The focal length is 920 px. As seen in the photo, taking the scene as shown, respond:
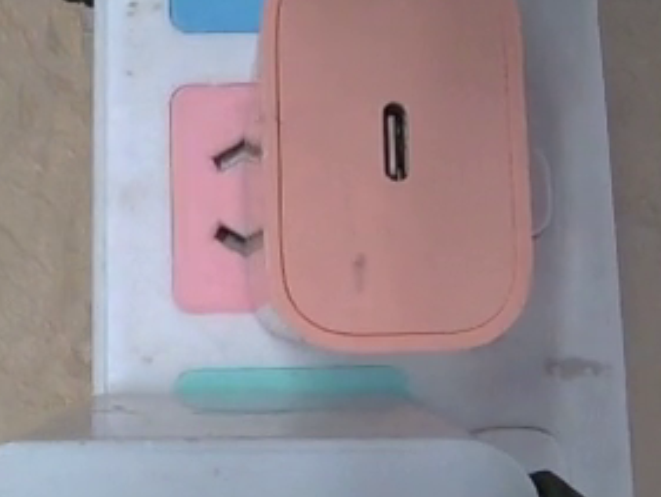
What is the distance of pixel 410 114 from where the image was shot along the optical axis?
0.318 ft

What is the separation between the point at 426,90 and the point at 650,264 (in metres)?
0.15

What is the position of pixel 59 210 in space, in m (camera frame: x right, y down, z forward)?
(-0.059, -0.008, 0.195)

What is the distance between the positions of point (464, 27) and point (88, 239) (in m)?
0.12

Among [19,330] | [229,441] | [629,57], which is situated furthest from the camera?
[629,57]

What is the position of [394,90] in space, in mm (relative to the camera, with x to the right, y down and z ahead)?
(6, -17, 97)

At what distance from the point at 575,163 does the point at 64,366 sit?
0.360 ft

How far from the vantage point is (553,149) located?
0.14 m

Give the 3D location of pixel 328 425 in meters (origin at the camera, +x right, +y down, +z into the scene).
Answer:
(0.000, 0.018, 0.094)

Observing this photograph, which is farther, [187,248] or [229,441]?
[187,248]

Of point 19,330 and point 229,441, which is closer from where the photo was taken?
point 229,441

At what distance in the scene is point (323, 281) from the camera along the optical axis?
9.4 centimetres

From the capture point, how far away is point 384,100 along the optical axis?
0.317 feet

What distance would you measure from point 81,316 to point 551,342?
10.0 cm

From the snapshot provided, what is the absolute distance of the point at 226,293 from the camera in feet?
0.43

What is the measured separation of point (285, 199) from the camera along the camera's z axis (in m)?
0.09

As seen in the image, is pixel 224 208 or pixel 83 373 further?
pixel 83 373

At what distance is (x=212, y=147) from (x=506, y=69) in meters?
0.05

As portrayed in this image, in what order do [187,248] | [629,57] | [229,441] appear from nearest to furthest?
[229,441] < [187,248] < [629,57]

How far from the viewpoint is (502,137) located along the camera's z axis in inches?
3.88

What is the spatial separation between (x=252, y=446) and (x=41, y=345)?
0.12m

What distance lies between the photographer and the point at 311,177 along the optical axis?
94 mm

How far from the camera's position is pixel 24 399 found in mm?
185
